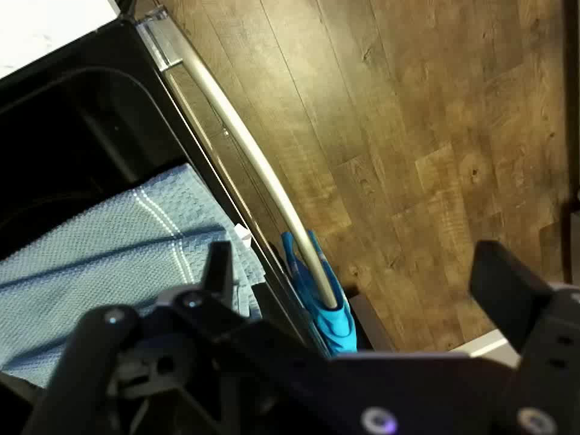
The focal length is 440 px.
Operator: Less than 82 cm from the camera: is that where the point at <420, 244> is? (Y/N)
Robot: N
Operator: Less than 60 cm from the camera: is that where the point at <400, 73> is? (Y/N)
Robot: N
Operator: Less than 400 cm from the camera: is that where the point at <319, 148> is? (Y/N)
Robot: Y
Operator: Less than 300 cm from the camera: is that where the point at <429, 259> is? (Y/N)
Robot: Y
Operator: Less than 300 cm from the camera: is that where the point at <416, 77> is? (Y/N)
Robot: Y
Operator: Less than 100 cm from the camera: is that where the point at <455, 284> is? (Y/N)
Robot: N
